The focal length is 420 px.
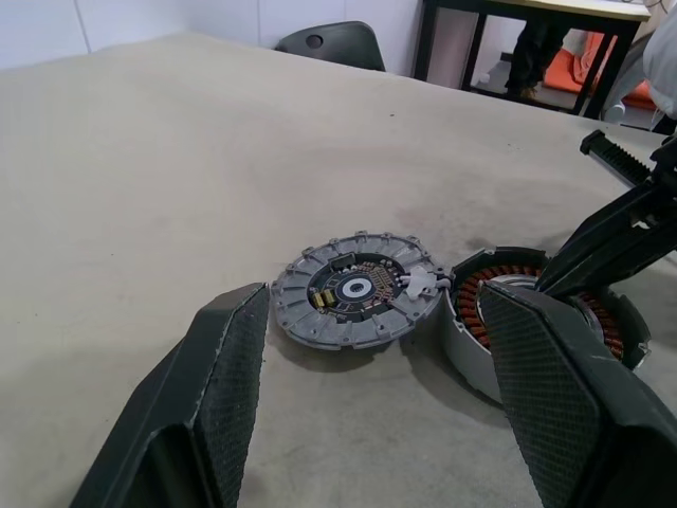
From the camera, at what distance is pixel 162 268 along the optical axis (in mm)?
229

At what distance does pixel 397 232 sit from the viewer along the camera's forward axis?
0.27 metres

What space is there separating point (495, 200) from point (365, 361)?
188 millimetres

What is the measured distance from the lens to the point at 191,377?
2.58 inches

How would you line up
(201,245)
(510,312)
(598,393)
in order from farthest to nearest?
(201,245) > (510,312) > (598,393)

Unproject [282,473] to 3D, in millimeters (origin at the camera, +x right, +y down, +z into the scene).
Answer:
(-21, 78, 149)

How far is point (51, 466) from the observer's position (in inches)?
5.65

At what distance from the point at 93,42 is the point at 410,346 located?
0.66 meters

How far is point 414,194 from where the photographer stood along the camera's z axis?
1.042 ft

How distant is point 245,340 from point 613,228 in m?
0.19

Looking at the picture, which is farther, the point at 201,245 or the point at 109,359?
the point at 201,245

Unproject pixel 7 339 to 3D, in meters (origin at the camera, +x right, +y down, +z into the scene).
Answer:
(-0.148, 0.036, 0.182)

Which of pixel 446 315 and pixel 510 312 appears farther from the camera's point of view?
pixel 446 315

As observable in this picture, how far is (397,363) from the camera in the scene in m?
0.19

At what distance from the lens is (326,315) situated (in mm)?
196

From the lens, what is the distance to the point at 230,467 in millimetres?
71

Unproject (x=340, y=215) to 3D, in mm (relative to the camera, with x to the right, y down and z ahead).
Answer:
(0, -29, 287)

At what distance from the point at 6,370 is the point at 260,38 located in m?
0.85

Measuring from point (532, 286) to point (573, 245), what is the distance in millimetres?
28

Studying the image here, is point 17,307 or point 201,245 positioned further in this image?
point 201,245

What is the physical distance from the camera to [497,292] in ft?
0.33

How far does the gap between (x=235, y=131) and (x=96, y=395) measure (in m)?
0.28

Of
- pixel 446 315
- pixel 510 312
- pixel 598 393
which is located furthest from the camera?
pixel 446 315
